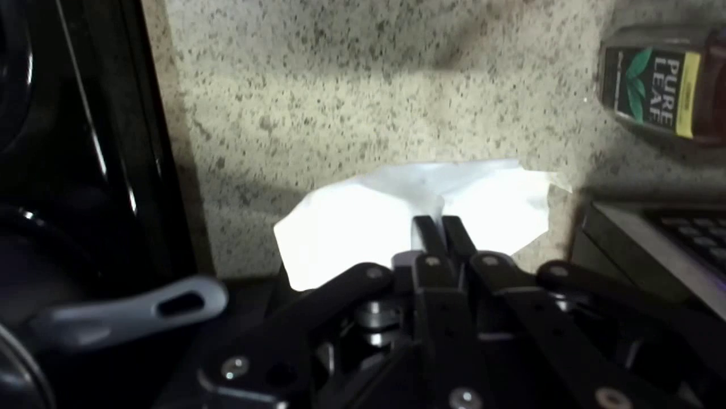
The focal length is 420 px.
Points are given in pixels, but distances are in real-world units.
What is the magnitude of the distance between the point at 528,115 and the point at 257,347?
0.999 feet

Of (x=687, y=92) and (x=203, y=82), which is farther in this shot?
(x=203, y=82)

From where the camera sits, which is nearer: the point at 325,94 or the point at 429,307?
the point at 429,307

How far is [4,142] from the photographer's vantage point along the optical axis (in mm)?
326

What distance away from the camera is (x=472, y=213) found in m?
0.19

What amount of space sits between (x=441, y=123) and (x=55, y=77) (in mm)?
290

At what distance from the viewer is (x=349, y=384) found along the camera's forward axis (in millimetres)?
112

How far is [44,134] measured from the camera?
32.0 centimetres

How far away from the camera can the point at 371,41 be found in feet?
1.06

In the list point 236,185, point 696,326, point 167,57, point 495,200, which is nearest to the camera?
point 696,326

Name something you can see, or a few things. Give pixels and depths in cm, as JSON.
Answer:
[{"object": "small tissue paper", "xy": [346, 233], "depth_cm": 19.5}]

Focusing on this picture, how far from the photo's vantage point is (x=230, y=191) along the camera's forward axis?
0.38m

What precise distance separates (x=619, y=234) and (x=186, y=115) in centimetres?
34.6

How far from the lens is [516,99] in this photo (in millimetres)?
329

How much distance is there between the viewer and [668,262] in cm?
23.3

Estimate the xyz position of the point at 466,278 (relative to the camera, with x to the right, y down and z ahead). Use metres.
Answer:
(0.033, 0.024, 0.136)

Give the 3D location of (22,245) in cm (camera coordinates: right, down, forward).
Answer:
(-28.0, 3.2, 33.9)

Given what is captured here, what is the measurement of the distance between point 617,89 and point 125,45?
0.36 meters
